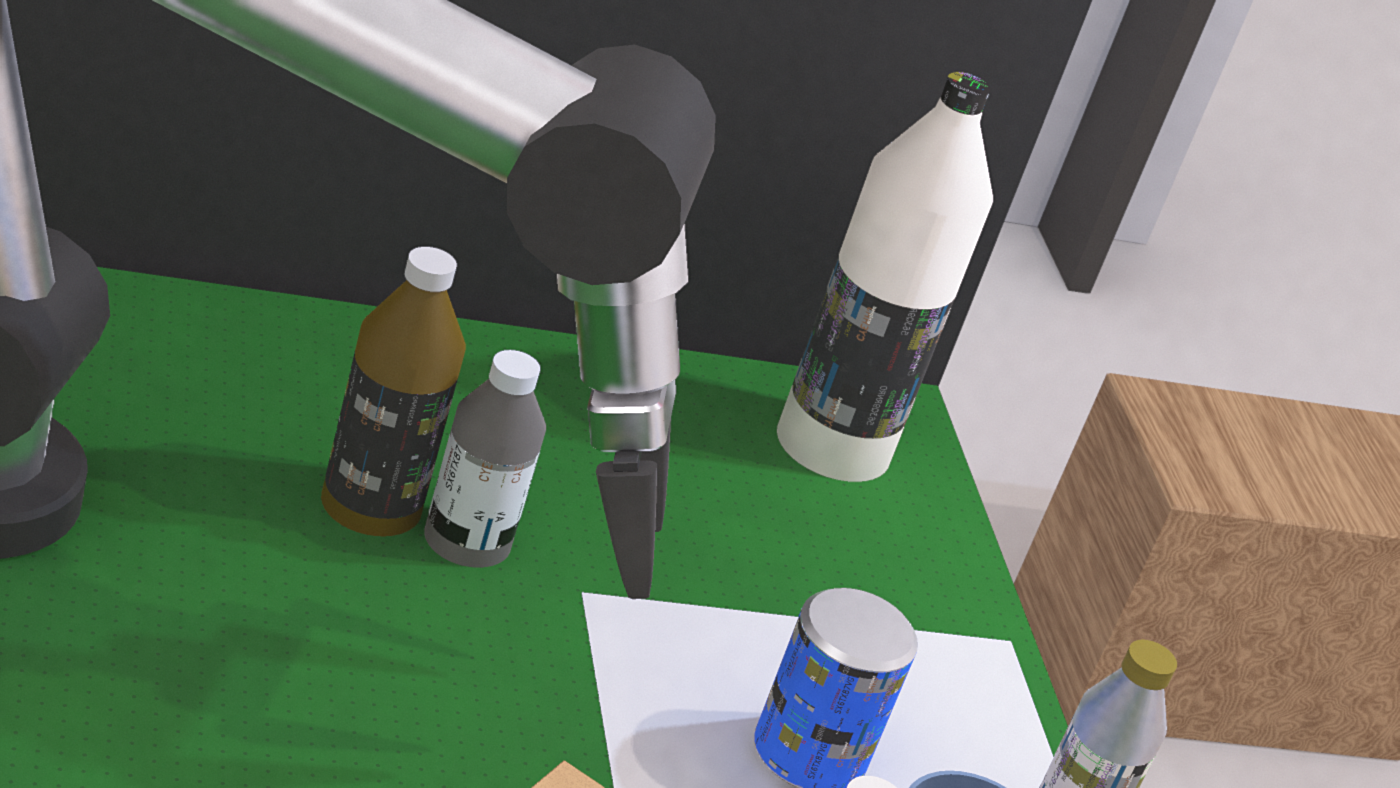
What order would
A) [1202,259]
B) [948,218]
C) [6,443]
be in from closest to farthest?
[6,443] → [948,218] → [1202,259]

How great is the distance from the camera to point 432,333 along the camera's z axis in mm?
1547

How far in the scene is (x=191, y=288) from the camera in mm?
1792

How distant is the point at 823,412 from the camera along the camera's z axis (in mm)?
1793

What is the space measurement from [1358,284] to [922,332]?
2.808 m

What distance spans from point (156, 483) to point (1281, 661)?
1879 millimetres

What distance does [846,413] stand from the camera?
1.785 metres

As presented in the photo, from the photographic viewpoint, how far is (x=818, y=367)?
70.28 inches

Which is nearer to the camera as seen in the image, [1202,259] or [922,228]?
[922,228]

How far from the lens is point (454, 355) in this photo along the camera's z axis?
5.124 ft

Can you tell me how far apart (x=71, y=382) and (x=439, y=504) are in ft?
0.886

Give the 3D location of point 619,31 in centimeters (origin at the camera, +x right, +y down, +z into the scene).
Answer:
(-5.7, -25.6, 175.8)

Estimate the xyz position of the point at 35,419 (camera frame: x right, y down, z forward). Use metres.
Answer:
(-0.385, 0.015, 1.443)

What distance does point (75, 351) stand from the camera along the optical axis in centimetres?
147.3

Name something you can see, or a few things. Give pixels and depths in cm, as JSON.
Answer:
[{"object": "bottle", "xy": [1117, 724], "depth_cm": 147.5}]

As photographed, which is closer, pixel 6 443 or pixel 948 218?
pixel 6 443

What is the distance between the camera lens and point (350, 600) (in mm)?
1562

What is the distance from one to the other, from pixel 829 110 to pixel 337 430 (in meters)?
0.457
